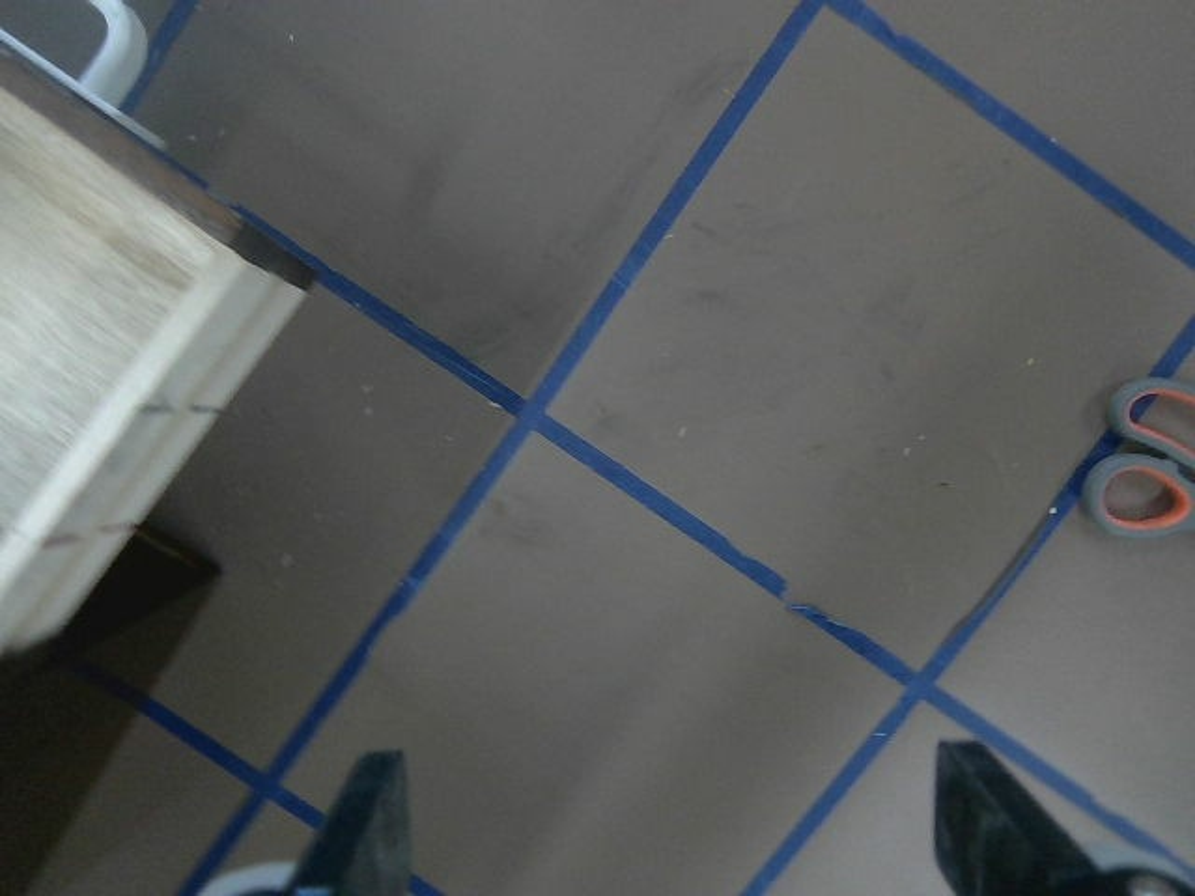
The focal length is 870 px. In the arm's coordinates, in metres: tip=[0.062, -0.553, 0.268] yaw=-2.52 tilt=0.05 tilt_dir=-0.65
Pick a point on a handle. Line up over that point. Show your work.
Handle: pixel (1167, 476)
Where the gripper would land: (638, 535)
Offset right in the image ≈ 0.250 m
Offset up in the image ≈ 0.024 m
Image right, in the arm's axes = (cos(yaw), sin(yaw)) = (cos(-2.52), sin(-2.52)) = (-0.813, -0.582)
Image up, in the arm's axes = (-sin(yaw), cos(yaw)) = (0.582, -0.813)
Move = offset right × image right + offset up × image up = 0.250 × (-0.813, -0.582) + 0.024 × (0.582, -0.813) = (-0.189, -0.165) m
Goal = tip + move = (0.062, -0.553) + (-0.189, -0.165) = (-0.127, -0.718) m
Distance to move = √((-0.189)² + (-0.165)²) = 0.251 m
Lined up already (within 0.02 m)? 0.251 ≥ 0.02, so no
